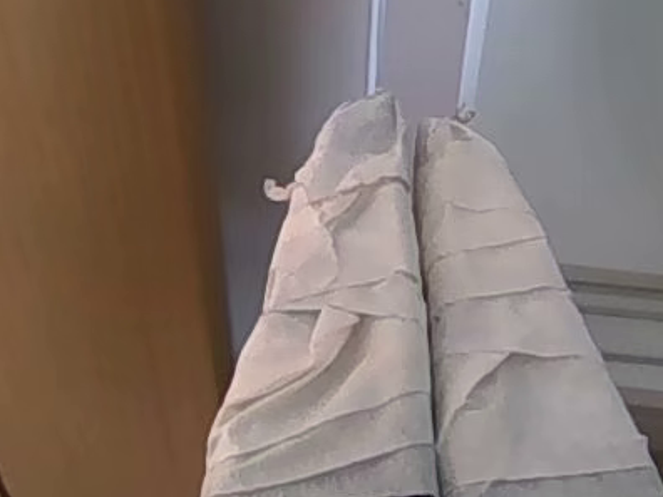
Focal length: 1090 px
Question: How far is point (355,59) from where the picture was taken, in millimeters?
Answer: approximately 570 millimeters

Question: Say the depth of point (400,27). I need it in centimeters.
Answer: approximately 55.6 centimeters

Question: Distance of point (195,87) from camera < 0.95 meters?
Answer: yes

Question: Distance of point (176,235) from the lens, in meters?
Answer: approximately 0.502 meters

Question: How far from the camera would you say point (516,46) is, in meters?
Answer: approximately 1.001 meters

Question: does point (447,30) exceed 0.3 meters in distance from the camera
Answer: yes

